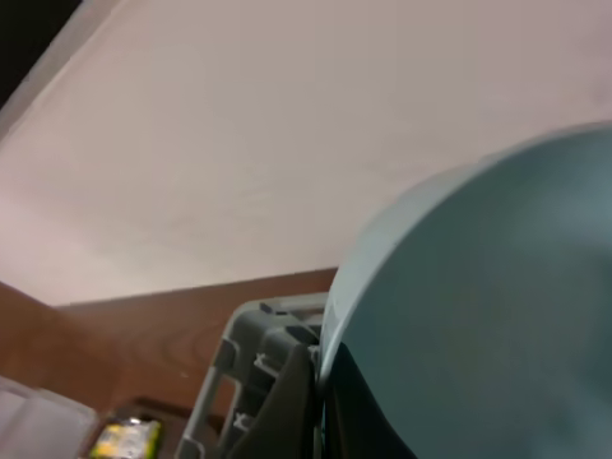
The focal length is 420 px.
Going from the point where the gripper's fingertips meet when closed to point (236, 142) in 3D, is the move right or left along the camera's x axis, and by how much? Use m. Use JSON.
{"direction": "left", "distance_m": 0.067}

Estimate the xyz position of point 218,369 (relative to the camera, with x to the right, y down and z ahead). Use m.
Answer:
(-0.086, 0.137, 0.408)

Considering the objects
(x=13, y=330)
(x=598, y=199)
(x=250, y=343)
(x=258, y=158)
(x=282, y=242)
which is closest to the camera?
(x=598, y=199)

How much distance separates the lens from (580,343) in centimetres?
12.8

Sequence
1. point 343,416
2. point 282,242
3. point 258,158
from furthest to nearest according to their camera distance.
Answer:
1. point 282,242
2. point 258,158
3. point 343,416

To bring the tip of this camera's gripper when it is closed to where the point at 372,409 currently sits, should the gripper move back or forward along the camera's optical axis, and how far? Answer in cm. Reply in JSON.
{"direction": "back", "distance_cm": 3.1}

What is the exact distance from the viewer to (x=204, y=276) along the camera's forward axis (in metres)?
0.667

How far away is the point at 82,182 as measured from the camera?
1.782ft

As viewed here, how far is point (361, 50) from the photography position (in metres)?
0.280

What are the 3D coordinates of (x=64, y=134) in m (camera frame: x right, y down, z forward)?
(-0.275, -0.108, 0.470)

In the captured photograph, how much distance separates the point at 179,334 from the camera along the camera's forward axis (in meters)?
0.675

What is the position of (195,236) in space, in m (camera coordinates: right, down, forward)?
(-0.151, 0.009, 0.569)

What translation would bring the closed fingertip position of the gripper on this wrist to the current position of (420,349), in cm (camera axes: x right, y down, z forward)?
(3.3, 0.1, 2.8)

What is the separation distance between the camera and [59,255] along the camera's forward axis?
804 mm

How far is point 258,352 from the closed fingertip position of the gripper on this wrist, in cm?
36.7

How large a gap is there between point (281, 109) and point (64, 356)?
0.891 meters

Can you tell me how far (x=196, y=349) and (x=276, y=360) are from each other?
207 mm

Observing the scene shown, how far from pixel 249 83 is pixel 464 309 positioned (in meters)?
0.270

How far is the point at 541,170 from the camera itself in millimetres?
107

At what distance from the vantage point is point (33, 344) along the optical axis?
44.73 inches

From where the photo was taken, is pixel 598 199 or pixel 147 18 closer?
pixel 598 199

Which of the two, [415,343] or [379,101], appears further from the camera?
[379,101]

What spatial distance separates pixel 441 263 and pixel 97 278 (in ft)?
2.837

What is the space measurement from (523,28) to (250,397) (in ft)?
1.287

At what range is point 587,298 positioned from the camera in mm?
125

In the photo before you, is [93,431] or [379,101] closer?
[379,101]

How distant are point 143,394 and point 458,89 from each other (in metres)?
0.615
